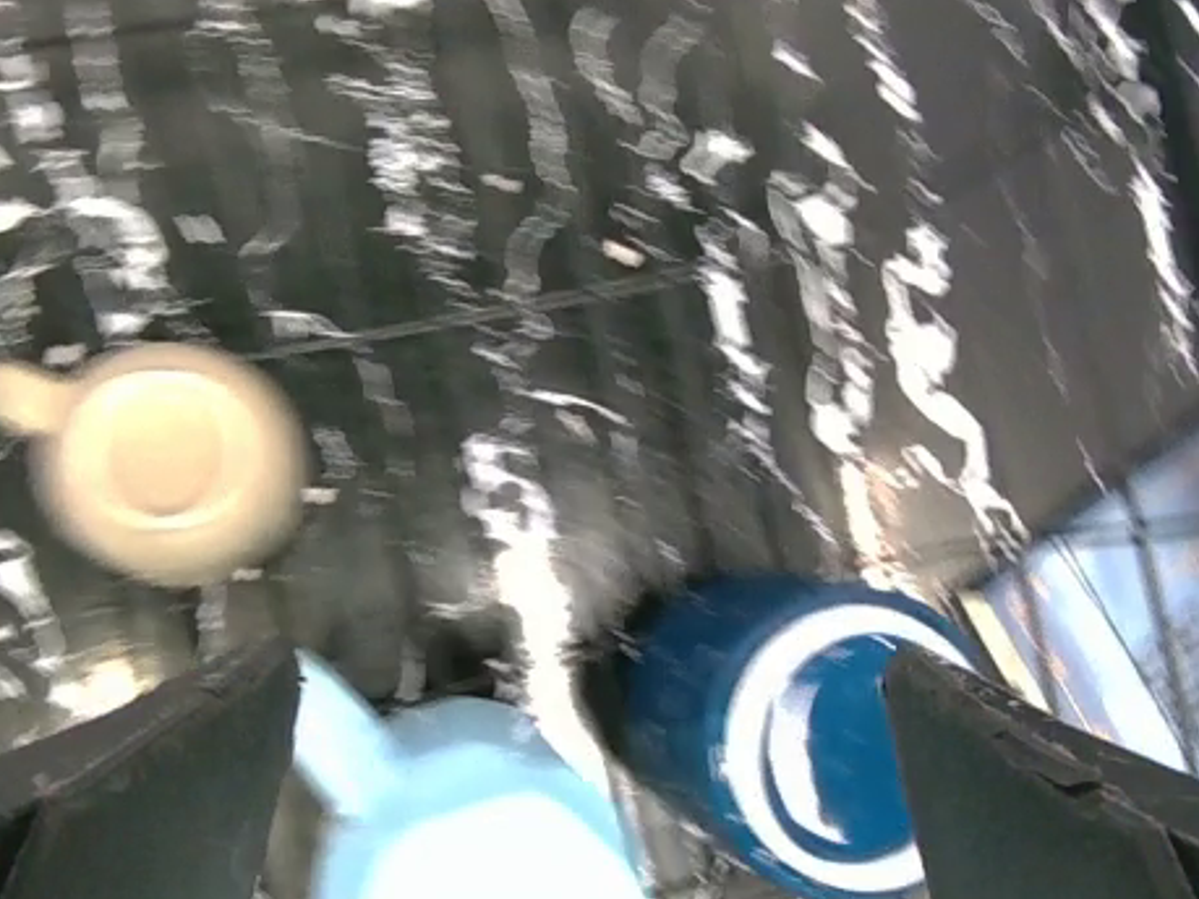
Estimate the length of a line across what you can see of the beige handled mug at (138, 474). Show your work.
Actual span ≈ 5.9 cm
Edge pixels: (124, 352), (150, 580)
Apparent span = sqrt((150 - 124)^2 + (580 - 352)^2) = 229 px
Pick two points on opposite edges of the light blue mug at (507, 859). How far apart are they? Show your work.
Actual span ≈ 7.2 cm
Edge pixels: (313, 882), (627, 845)
Apparent span = sqrt((627 - 313)^2 + (882 - 845)^2) = 316 px
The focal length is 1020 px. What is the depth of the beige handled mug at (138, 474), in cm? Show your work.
Distance from the camera = focal length * actual span / apparent span = 1020 * 5.9 / 229 = 26.3 cm
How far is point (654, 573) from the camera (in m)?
0.360
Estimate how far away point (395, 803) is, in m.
0.223
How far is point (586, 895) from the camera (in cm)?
21.6
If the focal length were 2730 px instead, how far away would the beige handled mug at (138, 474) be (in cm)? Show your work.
Distance from the camera = focal length * actual span / apparent span = 2730 * 5.9 / 229 = 70.3 cm
